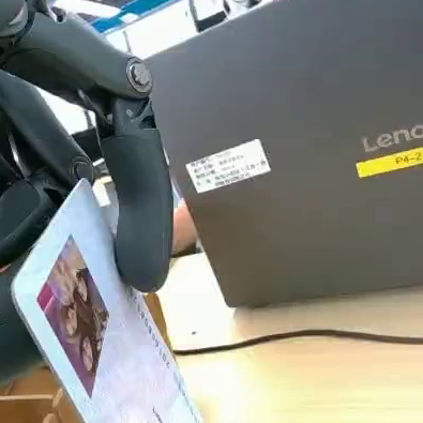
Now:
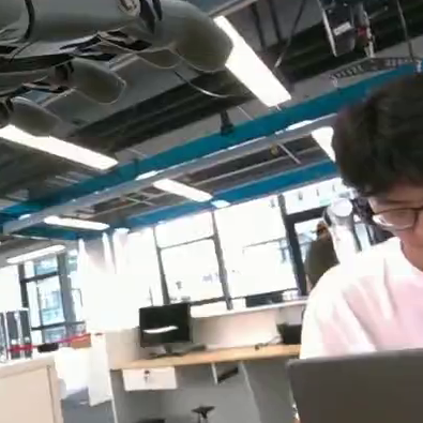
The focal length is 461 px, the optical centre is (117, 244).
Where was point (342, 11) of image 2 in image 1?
out of view
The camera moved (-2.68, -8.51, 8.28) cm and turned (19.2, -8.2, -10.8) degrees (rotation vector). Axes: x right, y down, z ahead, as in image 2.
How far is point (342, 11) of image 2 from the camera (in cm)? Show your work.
In image 1: out of view, so can't triangulate
Estimated depth ≈ 233.7 cm
